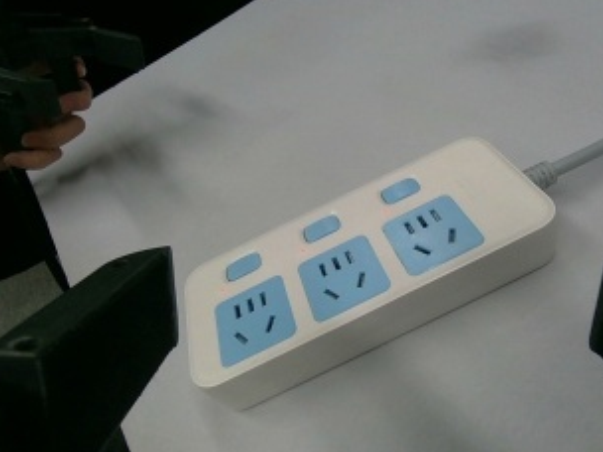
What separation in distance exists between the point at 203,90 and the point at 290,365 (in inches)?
14.09

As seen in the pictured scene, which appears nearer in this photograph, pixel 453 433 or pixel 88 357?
pixel 88 357

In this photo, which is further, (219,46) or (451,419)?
(219,46)

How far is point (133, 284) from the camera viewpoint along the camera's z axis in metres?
0.08

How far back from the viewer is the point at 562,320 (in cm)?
16.2

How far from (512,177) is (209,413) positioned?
0.17 metres

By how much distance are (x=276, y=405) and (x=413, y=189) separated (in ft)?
0.38

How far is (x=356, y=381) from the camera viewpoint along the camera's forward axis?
18.1cm

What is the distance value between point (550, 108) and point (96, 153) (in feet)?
1.35

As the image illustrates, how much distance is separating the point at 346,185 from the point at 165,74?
37.0cm

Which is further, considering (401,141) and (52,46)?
(52,46)

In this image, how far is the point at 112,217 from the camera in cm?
35.4

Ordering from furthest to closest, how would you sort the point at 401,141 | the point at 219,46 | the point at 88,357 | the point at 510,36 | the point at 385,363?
the point at 219,46 > the point at 510,36 > the point at 401,141 > the point at 385,363 > the point at 88,357

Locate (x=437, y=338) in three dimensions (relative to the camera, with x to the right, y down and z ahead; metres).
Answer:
(0.058, 0.048, 0.178)

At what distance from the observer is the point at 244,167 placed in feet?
1.07

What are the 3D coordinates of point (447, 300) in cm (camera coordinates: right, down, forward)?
(6.1, 3.1, 17.6)

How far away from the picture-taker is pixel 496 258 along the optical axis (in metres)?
0.17

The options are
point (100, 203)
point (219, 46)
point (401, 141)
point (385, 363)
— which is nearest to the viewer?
point (385, 363)

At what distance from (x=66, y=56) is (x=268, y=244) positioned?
253 millimetres

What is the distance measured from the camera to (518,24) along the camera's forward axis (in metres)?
0.31

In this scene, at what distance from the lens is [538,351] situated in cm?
15.8

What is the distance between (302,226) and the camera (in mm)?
214

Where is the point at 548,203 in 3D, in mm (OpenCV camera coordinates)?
(100, -9, 167)
